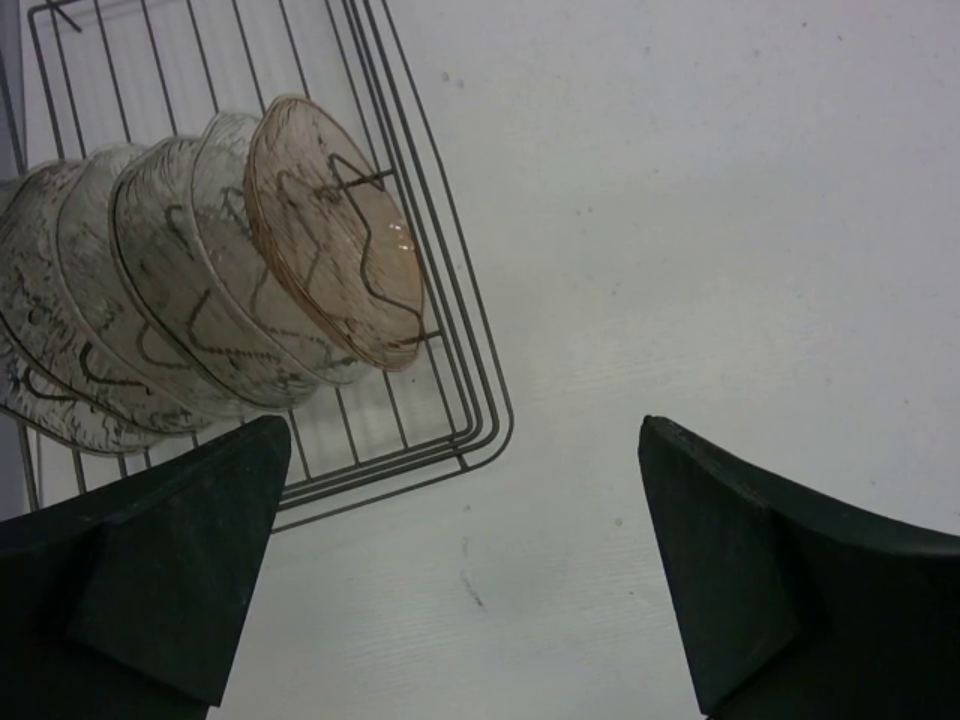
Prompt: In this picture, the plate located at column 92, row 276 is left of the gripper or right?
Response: left

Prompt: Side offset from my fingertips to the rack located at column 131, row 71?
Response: 242 mm left

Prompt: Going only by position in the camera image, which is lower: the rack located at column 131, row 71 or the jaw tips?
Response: the jaw tips

